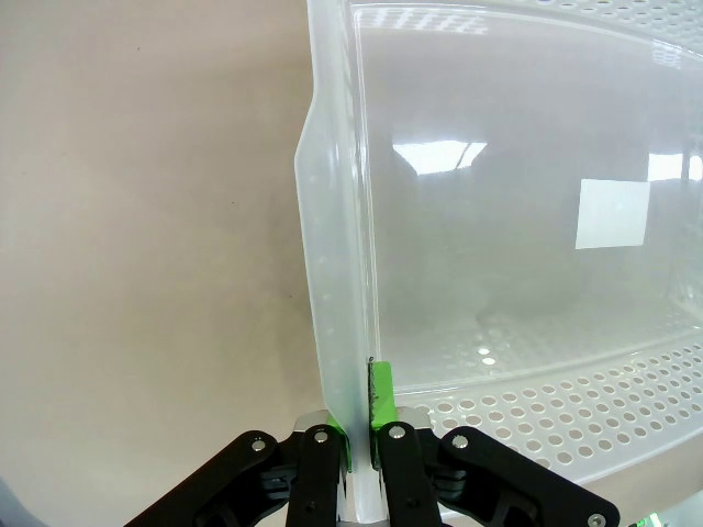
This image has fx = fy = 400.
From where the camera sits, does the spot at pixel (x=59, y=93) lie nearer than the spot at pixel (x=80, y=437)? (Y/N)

Y

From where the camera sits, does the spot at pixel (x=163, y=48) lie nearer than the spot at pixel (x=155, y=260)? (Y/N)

Y

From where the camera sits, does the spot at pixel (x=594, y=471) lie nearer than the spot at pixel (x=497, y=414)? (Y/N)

Y

